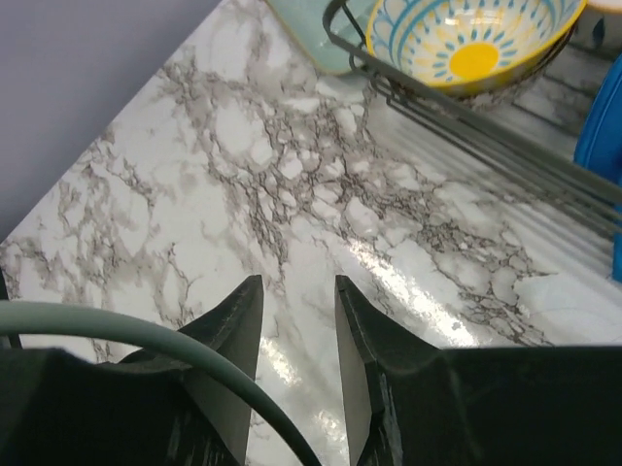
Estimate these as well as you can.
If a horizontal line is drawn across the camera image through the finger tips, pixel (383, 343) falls below it.
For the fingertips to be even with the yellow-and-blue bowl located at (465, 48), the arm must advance 191 millimeters.
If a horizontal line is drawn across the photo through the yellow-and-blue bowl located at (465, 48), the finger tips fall below it.
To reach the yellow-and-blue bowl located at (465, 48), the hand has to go right.
